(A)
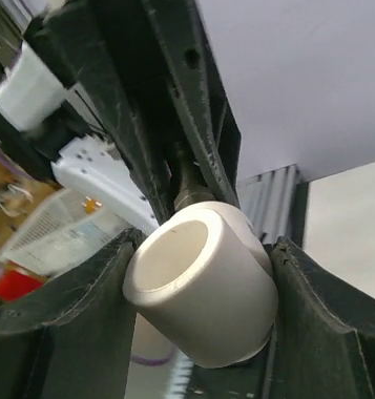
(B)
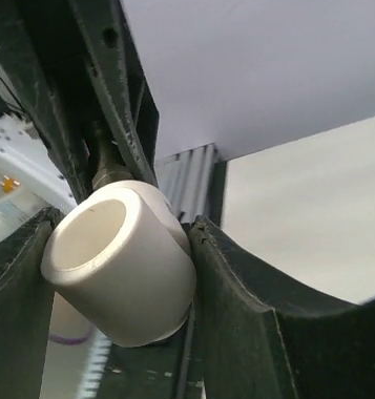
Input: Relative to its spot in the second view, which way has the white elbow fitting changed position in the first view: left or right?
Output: right
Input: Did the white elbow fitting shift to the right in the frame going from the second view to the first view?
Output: yes
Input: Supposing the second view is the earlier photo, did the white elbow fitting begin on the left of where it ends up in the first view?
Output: yes
